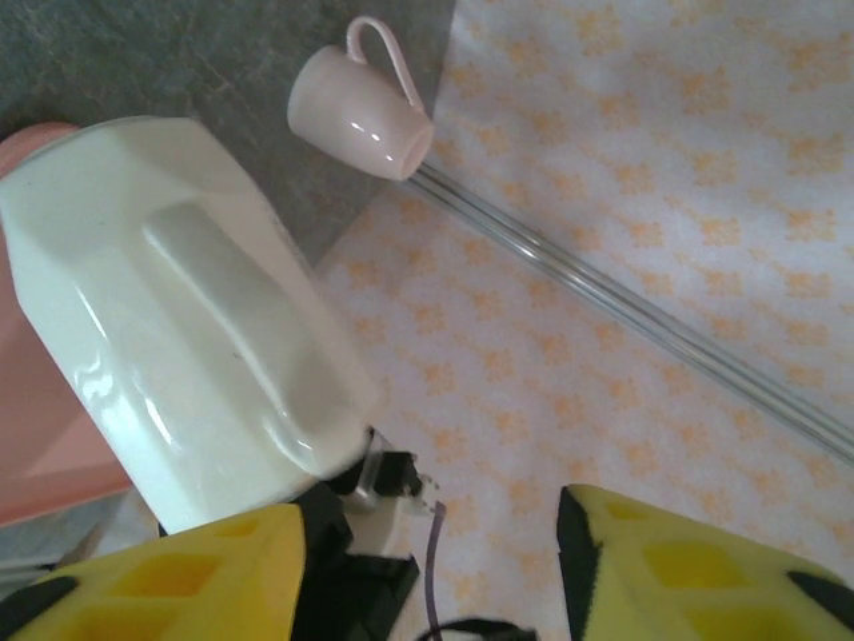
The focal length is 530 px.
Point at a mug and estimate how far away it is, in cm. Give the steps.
Position in the image: (358, 112)
Endpoints: (309, 60), (431, 134)
Size in the image = sqrt((431 - 309)^2 + (134 - 60)^2) = 143 px
Real size ≈ 11.0 cm
Depth = focal length * real size / size in the image = 530 * 11.0 / 143 = 40.8 cm
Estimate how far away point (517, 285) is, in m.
0.832
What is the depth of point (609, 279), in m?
0.826
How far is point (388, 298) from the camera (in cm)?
79.7
